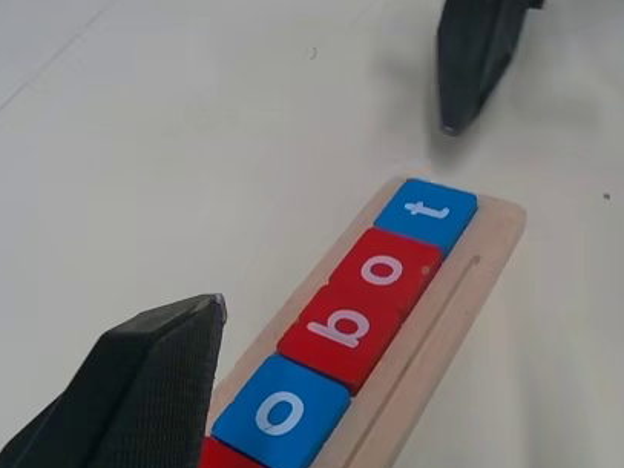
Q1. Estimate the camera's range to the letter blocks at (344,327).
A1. 21.0 centimetres.

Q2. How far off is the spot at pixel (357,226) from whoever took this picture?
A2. 25.8 centimetres.

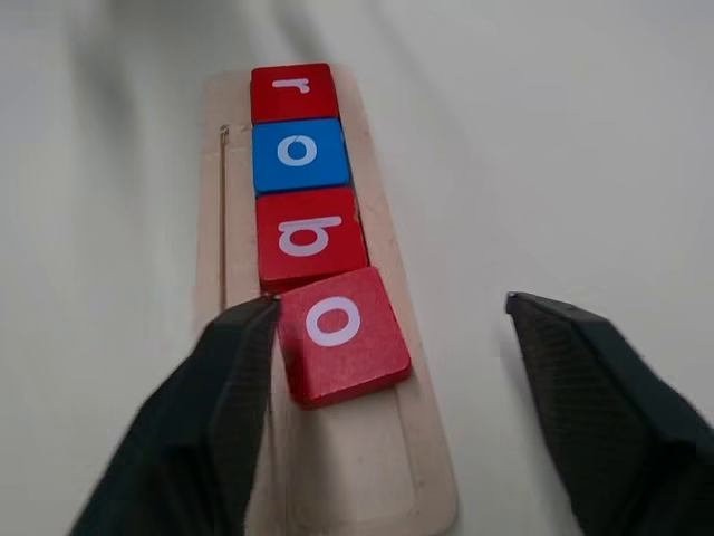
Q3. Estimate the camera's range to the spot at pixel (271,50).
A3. 21.0 centimetres.

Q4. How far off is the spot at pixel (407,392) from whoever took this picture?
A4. 12.2 centimetres.

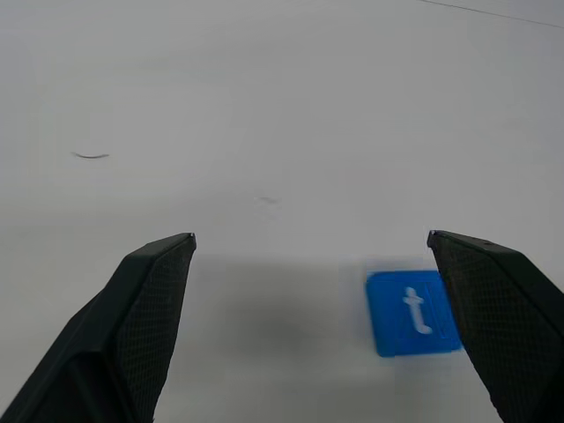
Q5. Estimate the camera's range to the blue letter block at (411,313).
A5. 13.2 centimetres.

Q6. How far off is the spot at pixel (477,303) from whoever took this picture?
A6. 8.0 centimetres.

